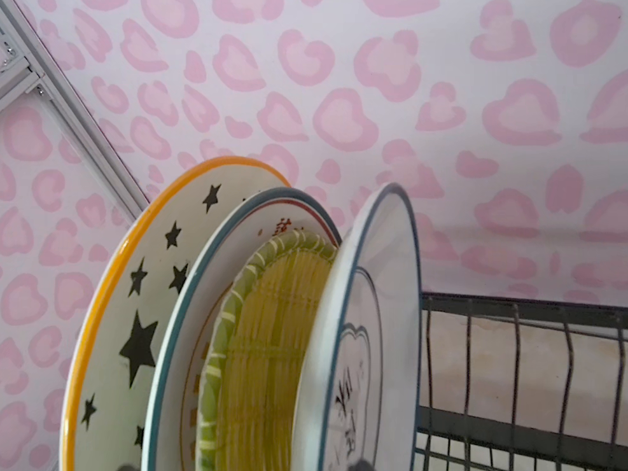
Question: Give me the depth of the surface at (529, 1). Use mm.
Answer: 353

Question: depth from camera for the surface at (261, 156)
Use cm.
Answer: 55.1

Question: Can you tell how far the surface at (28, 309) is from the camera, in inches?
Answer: 22.3

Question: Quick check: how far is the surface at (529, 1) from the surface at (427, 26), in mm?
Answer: 71

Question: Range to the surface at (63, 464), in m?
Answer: 0.116

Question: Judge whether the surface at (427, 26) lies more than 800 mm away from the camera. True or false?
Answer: false

